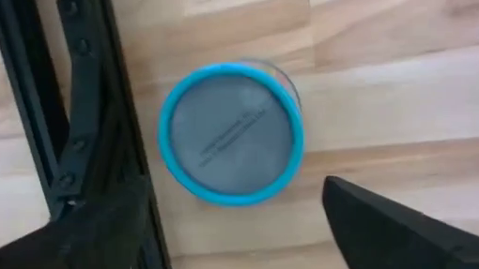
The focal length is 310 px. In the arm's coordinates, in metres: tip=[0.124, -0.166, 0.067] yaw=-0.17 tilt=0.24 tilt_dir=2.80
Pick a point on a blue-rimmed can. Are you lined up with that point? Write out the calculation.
Blue-rimmed can: at (231, 138)
Spot straight below the gripper: (246, 160)
Offset right in the picture ≈ -0.007 m
Offset up in the picture ≈ 0.010 m
Picture right, in the arm's axes = (cos(yaw), sin(yaw)) = (cos(-0.17), sin(-0.17)) = (0.986, -0.169)
Picture up, in the arm's axes = (-sin(yaw), cos(yaw)) = (0.169, 0.986)
Move = offset right × picture right + offset up × picture up = -0.007 × (0.986, -0.169) + 0.010 × (0.169, 0.986) = (-0.005, 0.011) m
Target = tip + move = (0.124, -0.166) + (-0.005, 0.011) = (0.119, -0.155) m
Distance to move = √((-0.005)² + 0.011²) = 0.012 m
Lined up (within 0.02 m)? 0.012 < 0.02, so yes
